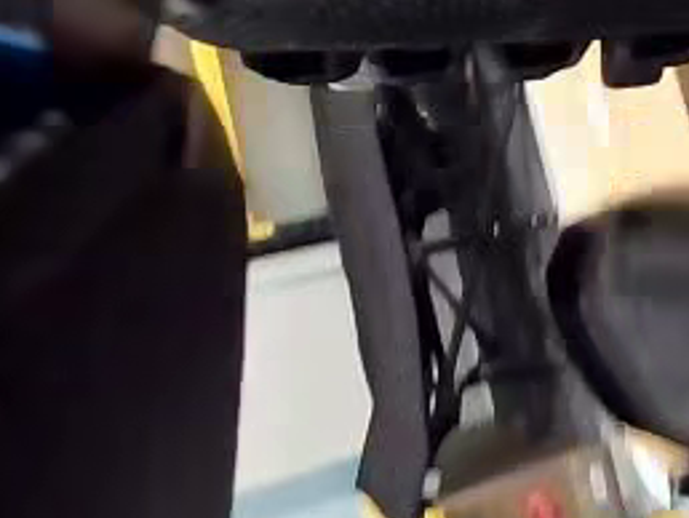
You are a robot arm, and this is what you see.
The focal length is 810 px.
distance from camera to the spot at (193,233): 71 mm
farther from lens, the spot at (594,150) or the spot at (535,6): the spot at (594,150)
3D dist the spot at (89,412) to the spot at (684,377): 368 mm
